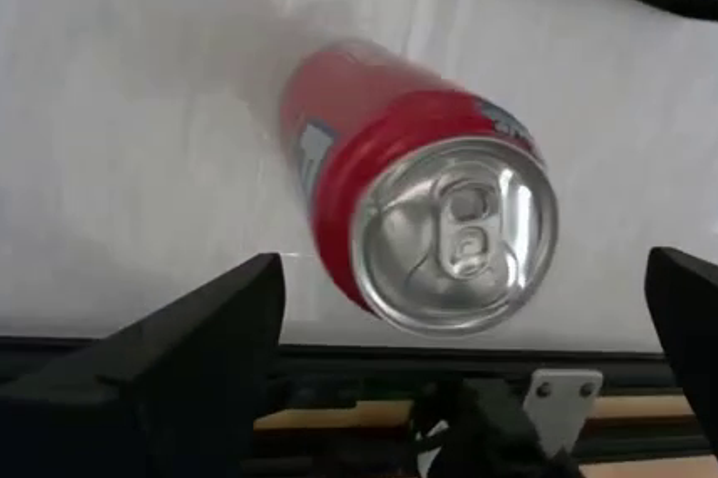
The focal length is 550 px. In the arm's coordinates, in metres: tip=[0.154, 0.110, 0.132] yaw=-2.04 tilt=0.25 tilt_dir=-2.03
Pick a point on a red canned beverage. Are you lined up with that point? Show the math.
Red canned beverage: at (416, 160)
Where the gripper would land: (436, 245)
Gap right in the picture ≈ -0.005 m
Gap up in the picture ≈ 0.020 m
Picture right, in the arm's axes = (cos(yaw), sin(yaw)) = (cos(-2.04), sin(-2.04)) = (-0.452, -0.892)
Picture up, in the arm's axes = (-sin(yaw), cos(yaw)) = (0.892, -0.452)
Move = gap right × picture right + gap up × picture up = -0.005 × (-0.452, -0.892) + 0.020 × (0.892, -0.452) = (0.020, -0.005) m
New position = tip + move = (0.154, 0.110) + (0.020, -0.005) = (0.174, 0.105) m
Distance to move = √(0.020² + (-0.005)²) = 0.021 m
Lined up (within 0.02 m)? 0.021 ≥ 0.02, so no
